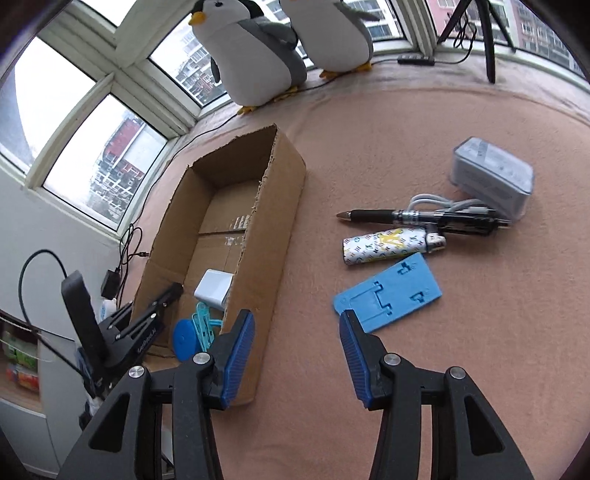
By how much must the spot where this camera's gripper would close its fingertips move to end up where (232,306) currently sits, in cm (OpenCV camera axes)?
(-4.3, -0.4, 1.5)

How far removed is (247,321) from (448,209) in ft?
0.53

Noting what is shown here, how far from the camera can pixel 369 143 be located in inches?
8.76

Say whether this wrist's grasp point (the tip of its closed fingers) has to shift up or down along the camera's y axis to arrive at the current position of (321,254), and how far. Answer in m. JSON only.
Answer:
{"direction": "up", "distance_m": 0.038}

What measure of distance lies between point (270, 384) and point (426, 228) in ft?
0.59

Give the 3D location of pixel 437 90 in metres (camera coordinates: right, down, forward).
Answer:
(0.193, -0.227, 0.204)

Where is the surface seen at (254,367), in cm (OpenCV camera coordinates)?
(-3.4, 9.2, 17.1)

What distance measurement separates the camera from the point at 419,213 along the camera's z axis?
15.0 centimetres

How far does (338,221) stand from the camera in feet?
0.67

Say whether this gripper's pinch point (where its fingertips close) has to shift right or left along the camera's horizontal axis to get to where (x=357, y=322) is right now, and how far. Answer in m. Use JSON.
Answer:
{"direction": "right", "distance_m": 0.028}

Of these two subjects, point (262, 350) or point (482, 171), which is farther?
point (262, 350)

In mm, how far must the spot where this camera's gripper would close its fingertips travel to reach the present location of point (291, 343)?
62

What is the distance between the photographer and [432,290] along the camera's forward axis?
0.446ft

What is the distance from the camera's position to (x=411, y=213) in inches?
6.02

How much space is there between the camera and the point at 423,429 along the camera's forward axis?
4.10 inches

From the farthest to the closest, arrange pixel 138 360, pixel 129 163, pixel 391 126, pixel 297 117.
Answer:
pixel 129 163 → pixel 297 117 → pixel 391 126 → pixel 138 360

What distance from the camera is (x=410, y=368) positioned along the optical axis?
0.07 meters

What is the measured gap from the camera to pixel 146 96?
18.22 inches

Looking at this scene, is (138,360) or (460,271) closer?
(460,271)

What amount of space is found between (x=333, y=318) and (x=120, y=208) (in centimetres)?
70.2

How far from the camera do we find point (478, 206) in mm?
125

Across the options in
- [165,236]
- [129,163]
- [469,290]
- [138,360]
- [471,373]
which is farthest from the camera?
[129,163]

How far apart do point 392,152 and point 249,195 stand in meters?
0.18

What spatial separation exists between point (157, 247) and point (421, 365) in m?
0.30

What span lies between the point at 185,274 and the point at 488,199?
0.34 m

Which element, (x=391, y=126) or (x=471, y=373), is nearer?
(x=471, y=373)

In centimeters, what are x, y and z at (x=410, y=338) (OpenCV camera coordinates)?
(8.0, 5.7, 13.8)
